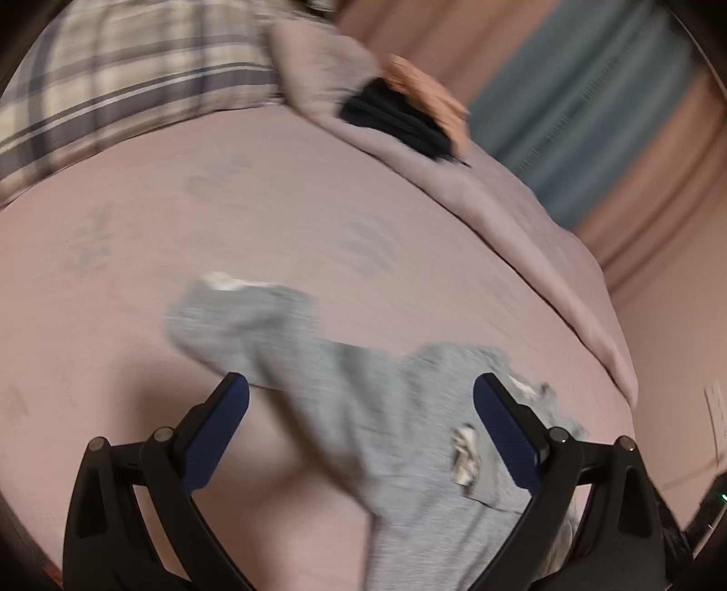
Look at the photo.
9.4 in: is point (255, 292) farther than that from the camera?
no
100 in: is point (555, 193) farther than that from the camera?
no
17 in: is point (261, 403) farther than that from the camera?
no
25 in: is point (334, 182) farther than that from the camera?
no
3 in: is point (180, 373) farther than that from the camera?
yes
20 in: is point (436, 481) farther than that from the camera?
no
